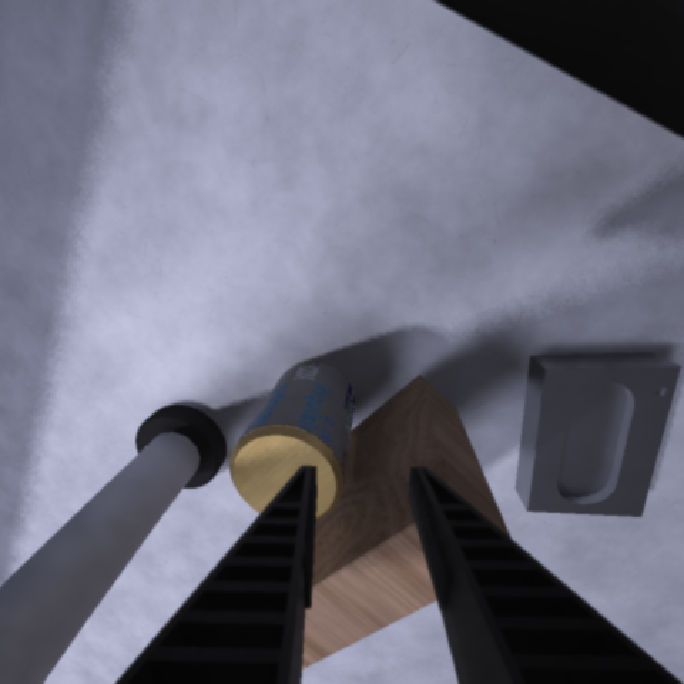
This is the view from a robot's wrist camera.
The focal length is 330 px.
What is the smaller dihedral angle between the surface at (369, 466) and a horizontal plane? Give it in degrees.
About 90 deg.
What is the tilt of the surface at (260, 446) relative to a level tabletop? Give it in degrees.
About 1 deg.
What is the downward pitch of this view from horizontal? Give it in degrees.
About 70 deg.
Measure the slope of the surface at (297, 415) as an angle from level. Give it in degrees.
About 90 deg.
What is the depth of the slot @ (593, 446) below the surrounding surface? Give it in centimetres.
About 0.8 centimetres.
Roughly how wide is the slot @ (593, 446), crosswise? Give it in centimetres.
About 4.3 centimetres.
